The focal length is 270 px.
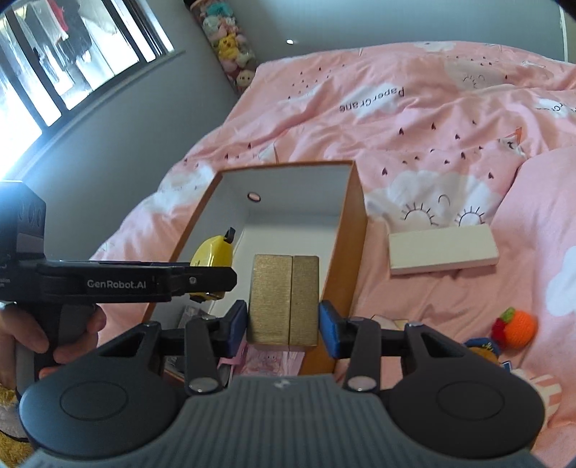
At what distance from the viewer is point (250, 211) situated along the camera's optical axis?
1.590 feet

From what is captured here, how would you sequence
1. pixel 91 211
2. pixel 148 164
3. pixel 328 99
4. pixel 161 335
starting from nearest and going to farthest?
pixel 161 335, pixel 328 99, pixel 91 211, pixel 148 164

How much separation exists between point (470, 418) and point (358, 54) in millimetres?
1136

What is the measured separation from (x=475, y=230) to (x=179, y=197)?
1.650 feet

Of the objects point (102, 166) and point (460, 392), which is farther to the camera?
point (102, 166)

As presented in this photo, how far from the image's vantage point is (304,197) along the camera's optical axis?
408 millimetres

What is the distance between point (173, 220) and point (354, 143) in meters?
0.38

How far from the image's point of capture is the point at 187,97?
5.163 ft

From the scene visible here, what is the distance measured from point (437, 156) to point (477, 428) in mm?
476

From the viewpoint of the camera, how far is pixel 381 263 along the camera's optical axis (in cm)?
34.6

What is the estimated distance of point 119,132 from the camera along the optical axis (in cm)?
123.0

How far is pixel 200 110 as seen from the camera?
1694 millimetres

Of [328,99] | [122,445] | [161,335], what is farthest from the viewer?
[328,99]

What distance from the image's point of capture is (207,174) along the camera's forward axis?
1.755 ft

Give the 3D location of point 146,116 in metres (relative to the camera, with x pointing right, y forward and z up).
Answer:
(-0.846, 1.356, 0.779)

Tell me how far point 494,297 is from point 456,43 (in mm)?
991

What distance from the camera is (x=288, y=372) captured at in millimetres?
283

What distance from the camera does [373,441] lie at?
3.9 centimetres

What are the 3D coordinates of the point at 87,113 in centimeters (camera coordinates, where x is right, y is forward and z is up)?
(-106.3, 103.1, 70.0)

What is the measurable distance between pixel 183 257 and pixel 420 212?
0.35m

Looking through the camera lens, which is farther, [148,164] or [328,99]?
[148,164]

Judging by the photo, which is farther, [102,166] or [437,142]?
[102,166]

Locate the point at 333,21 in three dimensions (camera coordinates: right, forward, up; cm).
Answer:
(32.9, 134.3, 150.8)
